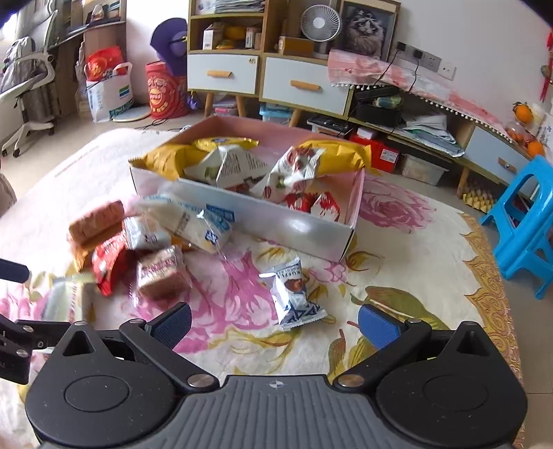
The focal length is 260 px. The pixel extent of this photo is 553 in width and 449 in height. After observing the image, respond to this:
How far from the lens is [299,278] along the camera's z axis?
208 millimetres

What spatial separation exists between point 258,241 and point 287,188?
6.3 centimetres

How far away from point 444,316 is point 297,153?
0.226 m

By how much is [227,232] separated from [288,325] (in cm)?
10.5

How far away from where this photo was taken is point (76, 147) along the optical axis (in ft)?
3.456

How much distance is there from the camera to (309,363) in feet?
0.579

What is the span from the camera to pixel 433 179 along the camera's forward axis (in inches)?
40.49

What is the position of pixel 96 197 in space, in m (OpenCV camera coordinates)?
(-0.250, -0.064, 0.285)

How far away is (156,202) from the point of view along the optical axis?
223 millimetres

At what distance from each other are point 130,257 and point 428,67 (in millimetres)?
1377

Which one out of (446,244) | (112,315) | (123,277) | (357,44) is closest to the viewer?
(112,315)

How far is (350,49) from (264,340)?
128.9 cm

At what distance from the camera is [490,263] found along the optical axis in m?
0.276

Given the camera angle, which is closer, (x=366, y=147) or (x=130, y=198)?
(x=130, y=198)

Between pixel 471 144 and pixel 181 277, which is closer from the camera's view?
pixel 181 277

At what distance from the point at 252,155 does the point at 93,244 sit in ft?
0.661

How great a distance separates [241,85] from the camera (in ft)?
3.227

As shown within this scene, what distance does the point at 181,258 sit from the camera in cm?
21.0

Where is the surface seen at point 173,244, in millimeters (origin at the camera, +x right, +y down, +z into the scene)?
(-96, 0, 224)

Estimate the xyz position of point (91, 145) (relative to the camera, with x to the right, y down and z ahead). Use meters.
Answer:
(-0.377, -0.200, 0.388)

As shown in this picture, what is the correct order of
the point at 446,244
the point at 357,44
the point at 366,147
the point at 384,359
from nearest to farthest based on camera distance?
the point at 384,359 < the point at 446,244 < the point at 366,147 < the point at 357,44

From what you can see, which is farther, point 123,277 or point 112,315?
point 123,277

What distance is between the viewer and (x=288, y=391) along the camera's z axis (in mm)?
53
